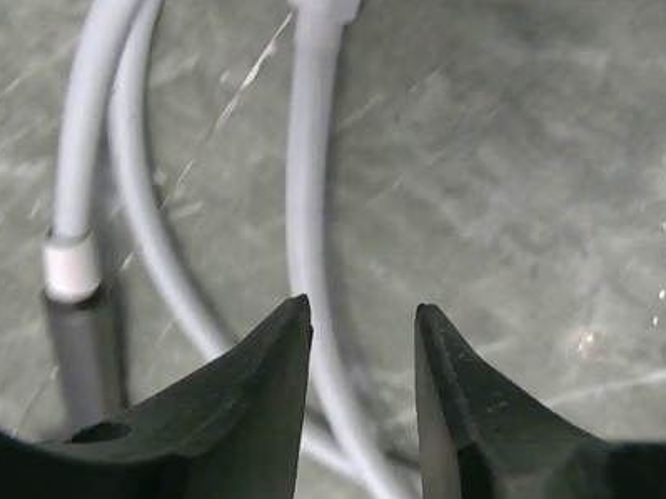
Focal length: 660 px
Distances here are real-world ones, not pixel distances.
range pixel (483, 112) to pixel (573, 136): 0.030 metres
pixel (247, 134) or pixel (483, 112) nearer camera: pixel (483, 112)
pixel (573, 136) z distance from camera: 0.204 metres
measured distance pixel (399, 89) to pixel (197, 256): 0.129 metres
